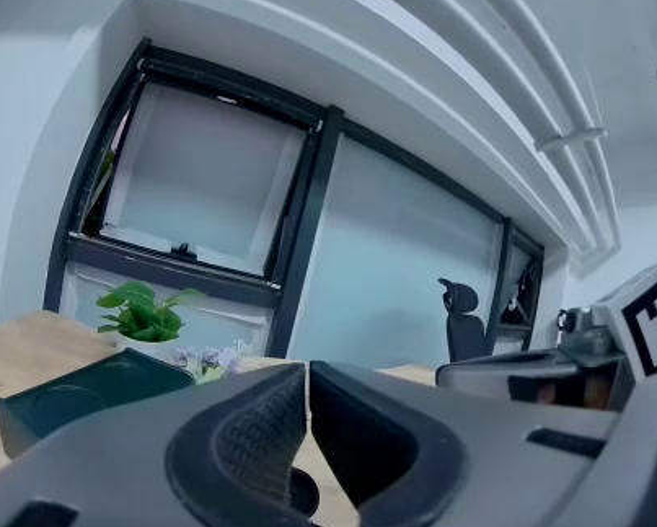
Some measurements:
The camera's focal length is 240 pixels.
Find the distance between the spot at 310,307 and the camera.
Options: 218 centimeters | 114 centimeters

114 centimeters

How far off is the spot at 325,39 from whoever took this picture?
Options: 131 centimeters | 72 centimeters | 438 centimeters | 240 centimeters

72 centimeters

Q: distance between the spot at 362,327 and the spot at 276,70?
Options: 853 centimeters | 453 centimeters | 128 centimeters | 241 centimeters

128 centimeters

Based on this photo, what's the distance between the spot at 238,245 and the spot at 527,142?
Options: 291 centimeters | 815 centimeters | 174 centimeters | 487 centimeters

174 centimeters

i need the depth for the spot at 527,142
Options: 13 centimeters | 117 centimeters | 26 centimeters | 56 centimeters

117 centimeters

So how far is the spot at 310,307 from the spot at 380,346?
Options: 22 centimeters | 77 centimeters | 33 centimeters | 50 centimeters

50 centimeters

